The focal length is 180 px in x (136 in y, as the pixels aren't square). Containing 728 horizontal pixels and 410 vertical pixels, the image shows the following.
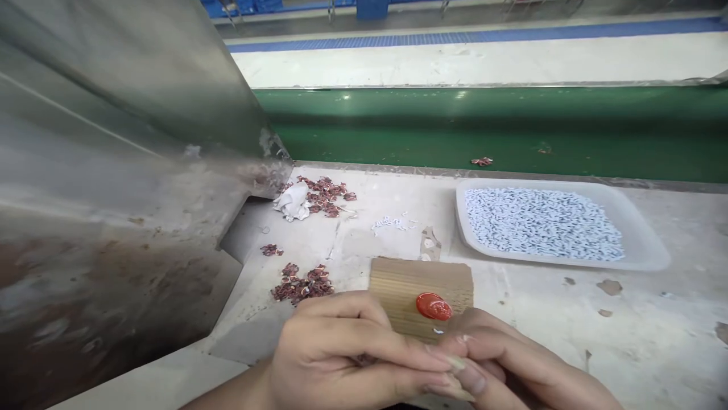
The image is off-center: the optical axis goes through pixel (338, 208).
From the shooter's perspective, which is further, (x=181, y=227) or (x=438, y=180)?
(x=438, y=180)

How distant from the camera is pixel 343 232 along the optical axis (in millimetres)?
310

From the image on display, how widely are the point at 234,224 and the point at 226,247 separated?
56mm

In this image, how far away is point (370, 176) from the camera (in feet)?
1.194

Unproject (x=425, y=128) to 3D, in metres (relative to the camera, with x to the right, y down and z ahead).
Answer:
(0.214, -0.260, 0.442)

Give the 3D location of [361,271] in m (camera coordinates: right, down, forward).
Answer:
(0.034, 0.130, 0.275)

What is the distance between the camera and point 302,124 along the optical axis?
0.492 meters

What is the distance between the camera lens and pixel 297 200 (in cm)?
30.4

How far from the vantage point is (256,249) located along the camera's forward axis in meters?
0.310

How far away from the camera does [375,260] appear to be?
28.0cm

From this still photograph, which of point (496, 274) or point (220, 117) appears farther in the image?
point (496, 274)

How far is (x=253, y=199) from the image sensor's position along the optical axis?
363 mm

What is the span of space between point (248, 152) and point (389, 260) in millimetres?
293

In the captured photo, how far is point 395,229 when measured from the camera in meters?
0.303

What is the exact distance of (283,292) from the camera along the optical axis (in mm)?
259

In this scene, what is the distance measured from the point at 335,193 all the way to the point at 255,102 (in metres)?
0.209

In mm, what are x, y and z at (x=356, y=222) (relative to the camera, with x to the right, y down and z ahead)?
(31, 34, 317)

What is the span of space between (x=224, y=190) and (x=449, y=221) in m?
0.343

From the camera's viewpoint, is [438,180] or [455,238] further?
[438,180]

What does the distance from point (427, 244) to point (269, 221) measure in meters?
0.279

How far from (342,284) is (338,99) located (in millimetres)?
647

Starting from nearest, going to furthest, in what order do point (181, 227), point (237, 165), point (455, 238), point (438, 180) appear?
1. point (181, 227)
2. point (237, 165)
3. point (455, 238)
4. point (438, 180)

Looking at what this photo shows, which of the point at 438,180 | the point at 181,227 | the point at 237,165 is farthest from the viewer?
the point at 438,180
